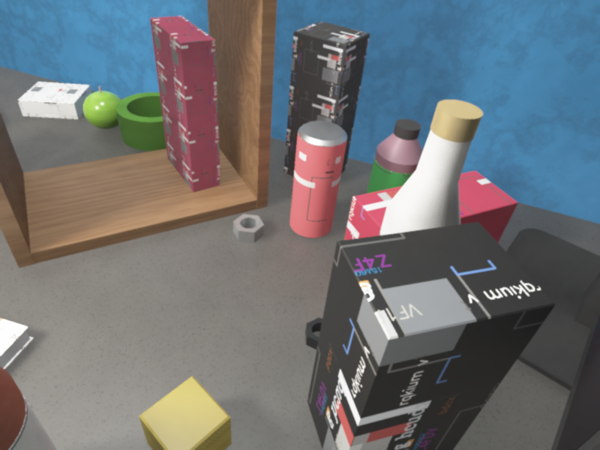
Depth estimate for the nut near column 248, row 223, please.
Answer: The estimated depth of the nut near column 248, row 223 from the camera is 52.6 cm.
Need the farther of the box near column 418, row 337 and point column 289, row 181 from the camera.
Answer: For the box near column 418, row 337 versus point column 289, row 181, the deeper object is point column 289, row 181.
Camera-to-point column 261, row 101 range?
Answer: Looking through the camera, point column 261, row 101 is about 46.9 cm away.
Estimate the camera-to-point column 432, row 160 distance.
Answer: Point column 432, row 160 lies at roughly 30.3 cm from the camera.
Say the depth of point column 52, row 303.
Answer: The range from the camera to point column 52, row 303 is 42.0 cm.
